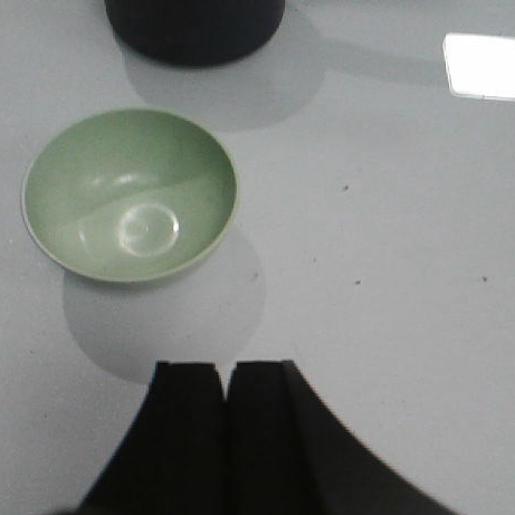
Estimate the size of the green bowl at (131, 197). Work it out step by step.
Real size ≈ 13.5 cm
Edge pixels: (24, 195), (236, 195)
Size in pixels = 236 - 24 = 212 px
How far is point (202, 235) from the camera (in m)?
0.388
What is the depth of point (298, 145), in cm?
43.6
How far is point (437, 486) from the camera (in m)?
0.320
